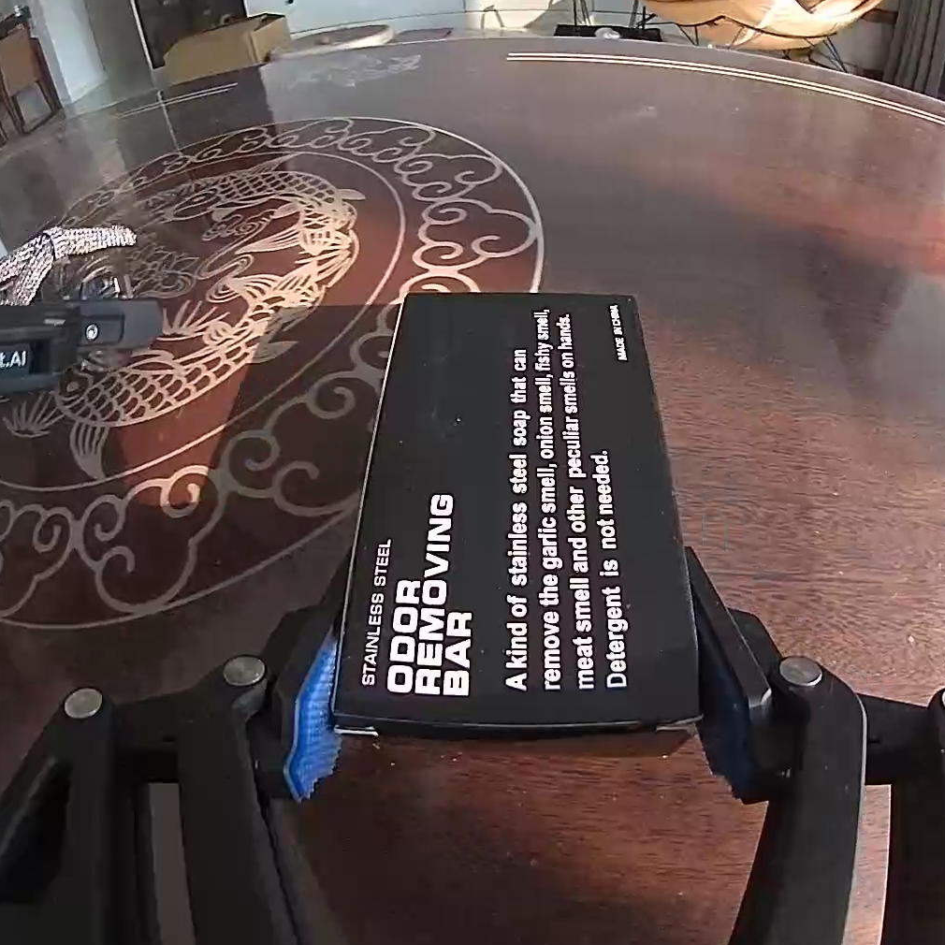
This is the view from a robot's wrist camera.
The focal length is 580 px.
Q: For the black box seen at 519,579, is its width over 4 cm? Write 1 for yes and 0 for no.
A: 1
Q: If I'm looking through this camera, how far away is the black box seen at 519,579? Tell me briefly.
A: Looks like 9.1 cm.
